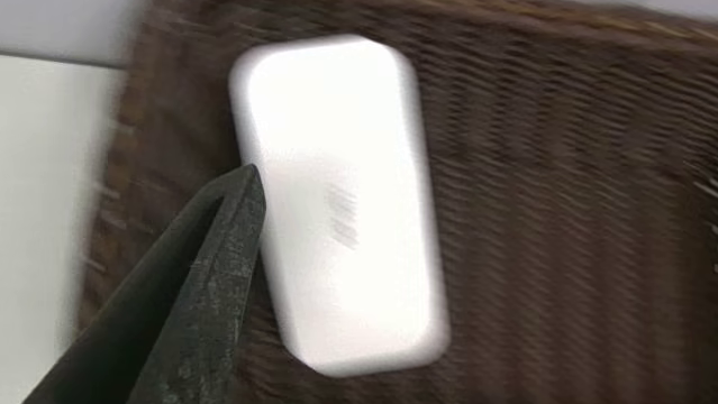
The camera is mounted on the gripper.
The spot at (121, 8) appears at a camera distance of 35 cm.
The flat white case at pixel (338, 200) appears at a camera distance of 29 cm.
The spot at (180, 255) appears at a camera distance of 10 cm.
